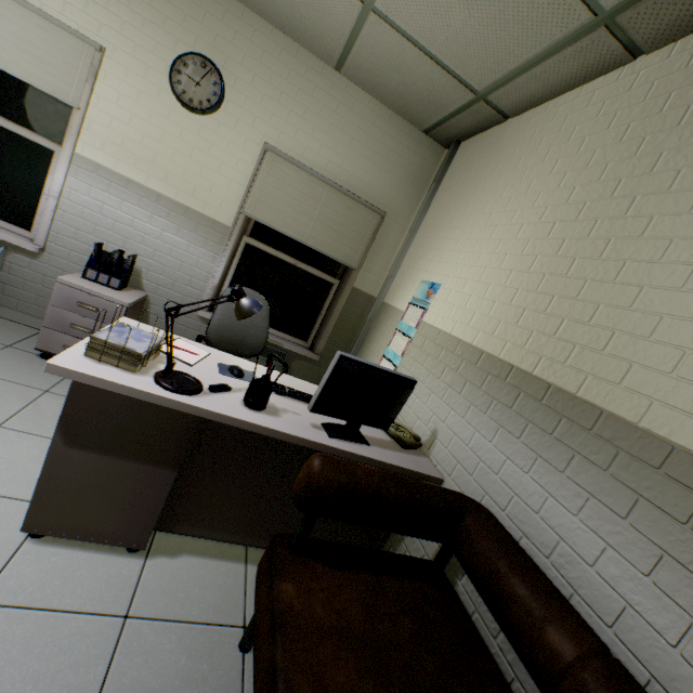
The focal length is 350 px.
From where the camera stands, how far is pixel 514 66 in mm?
2205

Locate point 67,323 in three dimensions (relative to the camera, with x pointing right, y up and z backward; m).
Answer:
(-2.22, 0.19, -2.76)

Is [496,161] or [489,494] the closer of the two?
[489,494]

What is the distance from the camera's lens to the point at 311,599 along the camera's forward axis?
1233 mm

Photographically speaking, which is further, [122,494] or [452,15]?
[452,15]

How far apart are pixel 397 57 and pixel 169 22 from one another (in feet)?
6.22

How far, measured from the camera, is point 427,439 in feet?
7.19

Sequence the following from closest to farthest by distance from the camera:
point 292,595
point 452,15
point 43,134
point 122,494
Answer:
point 292,595, point 122,494, point 452,15, point 43,134

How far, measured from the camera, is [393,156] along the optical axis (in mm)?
3539

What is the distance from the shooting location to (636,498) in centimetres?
114

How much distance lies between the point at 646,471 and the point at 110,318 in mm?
3421

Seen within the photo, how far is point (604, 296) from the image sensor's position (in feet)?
4.90

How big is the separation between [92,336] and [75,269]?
2353 millimetres

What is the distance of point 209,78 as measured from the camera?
2947mm

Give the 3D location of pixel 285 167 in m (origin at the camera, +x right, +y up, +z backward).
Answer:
(-0.58, 1.69, -3.28)

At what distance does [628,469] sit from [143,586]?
2.03 meters

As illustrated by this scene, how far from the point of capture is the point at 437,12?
209 centimetres

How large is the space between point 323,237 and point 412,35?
5.58 feet

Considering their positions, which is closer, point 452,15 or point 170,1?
point 452,15

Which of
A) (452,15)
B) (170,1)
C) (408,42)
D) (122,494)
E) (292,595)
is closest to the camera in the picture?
(292,595)

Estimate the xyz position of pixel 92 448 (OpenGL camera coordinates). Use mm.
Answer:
(-1075, -433, -1467)

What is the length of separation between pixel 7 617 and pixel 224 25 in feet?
13.3

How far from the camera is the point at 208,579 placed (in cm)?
172
